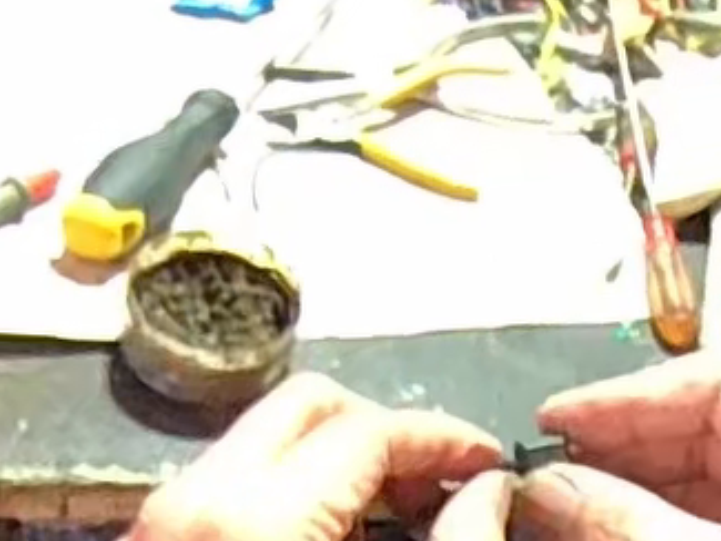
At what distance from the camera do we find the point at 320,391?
1.099 ft

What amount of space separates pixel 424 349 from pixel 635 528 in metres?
0.129

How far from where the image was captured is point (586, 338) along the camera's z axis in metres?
0.444

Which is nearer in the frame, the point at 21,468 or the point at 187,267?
the point at 21,468

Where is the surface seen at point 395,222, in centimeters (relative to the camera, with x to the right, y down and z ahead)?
(1.3, -1.8, 47.4)

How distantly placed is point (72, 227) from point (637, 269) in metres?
0.204

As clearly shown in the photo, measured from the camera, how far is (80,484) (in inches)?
14.22

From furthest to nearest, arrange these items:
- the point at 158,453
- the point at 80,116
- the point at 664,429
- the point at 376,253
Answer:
the point at 80,116 > the point at 376,253 > the point at 158,453 > the point at 664,429

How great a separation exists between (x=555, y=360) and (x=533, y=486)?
0.334ft

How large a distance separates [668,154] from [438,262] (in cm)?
11.2

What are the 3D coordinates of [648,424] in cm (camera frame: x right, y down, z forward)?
(7.4, 3.9, 33.4)

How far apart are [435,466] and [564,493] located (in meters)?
0.034

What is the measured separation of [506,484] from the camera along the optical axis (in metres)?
0.338

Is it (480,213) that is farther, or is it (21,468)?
(480,213)

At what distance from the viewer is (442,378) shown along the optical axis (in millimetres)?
421

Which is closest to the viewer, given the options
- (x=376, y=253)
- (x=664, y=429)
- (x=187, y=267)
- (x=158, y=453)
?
(x=664, y=429)

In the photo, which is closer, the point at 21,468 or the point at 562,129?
the point at 21,468

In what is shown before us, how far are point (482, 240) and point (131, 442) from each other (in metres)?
0.165

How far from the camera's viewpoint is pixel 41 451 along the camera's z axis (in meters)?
0.364

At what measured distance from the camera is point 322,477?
305mm

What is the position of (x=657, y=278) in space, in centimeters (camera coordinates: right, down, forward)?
(10.5, 0.3, 46.0)

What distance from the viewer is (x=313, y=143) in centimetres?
49.9

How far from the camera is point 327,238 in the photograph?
0.457 m
